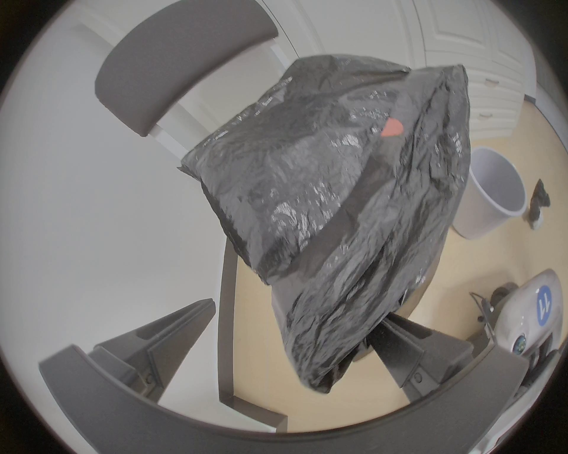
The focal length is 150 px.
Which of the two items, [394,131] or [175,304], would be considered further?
[175,304]

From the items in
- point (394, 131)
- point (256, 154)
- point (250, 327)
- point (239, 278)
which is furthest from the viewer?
point (239, 278)

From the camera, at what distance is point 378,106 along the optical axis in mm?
133

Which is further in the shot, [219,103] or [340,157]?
[219,103]

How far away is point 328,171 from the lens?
0.415 ft

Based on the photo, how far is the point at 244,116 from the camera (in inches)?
9.96

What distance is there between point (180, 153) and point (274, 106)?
8.30 inches

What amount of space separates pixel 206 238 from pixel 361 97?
27.76 inches

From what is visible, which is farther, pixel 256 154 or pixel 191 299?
pixel 191 299

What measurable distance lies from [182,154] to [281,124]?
21.6cm

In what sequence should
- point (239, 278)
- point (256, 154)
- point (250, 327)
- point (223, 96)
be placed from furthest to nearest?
point (239, 278)
point (250, 327)
point (223, 96)
point (256, 154)

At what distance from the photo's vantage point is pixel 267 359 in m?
0.501

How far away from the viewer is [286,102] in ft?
0.780

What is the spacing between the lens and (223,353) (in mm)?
544

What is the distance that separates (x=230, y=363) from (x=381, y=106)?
951 mm

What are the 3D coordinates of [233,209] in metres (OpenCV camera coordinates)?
(-0.052, -0.018, 0.153)

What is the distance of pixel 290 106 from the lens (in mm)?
221

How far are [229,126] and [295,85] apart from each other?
0.507 ft

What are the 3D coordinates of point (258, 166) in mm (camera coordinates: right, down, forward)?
(-27, -64, 154)

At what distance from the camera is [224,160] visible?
0.188 meters

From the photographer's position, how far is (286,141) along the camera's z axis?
157mm

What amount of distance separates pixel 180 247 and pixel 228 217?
1.556ft

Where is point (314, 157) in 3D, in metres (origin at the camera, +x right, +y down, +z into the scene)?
(0.029, -0.065, 0.135)
